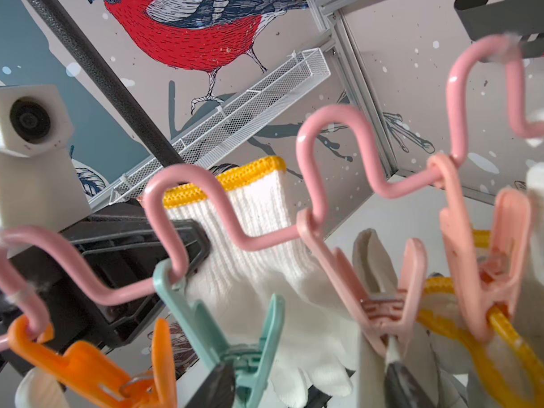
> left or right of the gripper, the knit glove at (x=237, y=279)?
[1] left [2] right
[1] left
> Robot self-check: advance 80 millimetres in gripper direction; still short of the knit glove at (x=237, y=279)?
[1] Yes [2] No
[2] No
